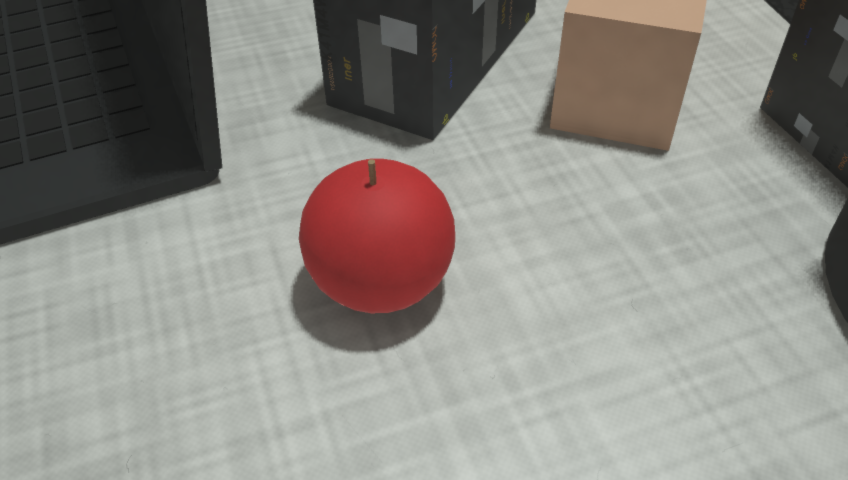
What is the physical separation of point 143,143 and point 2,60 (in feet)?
0.365

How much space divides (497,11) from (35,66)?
0.239 meters

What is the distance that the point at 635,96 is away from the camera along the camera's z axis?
0.364 meters

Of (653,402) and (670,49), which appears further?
(670,49)

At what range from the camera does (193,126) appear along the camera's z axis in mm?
359

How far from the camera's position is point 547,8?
1.530ft

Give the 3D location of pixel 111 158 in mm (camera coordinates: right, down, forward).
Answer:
(-142, -37, 364)

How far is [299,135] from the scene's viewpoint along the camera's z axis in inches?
15.42

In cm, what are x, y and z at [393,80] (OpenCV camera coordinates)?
(-1.4, -7.4, 37.2)

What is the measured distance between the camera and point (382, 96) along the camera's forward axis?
383 millimetres

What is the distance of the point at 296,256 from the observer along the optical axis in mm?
338

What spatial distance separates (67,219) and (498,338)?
0.194 m

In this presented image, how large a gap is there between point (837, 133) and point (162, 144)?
0.305 metres

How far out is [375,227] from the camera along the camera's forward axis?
27.9cm

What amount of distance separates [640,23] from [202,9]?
179 millimetres

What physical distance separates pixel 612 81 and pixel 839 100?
0.098 metres

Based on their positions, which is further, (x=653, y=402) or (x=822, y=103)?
(x=822, y=103)

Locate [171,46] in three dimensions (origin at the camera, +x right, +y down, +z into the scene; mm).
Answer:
(-116, -89, 369)

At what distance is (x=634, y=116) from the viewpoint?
372mm

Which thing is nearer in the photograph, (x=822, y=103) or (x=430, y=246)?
(x=430, y=246)

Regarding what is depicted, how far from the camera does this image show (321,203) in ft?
0.946
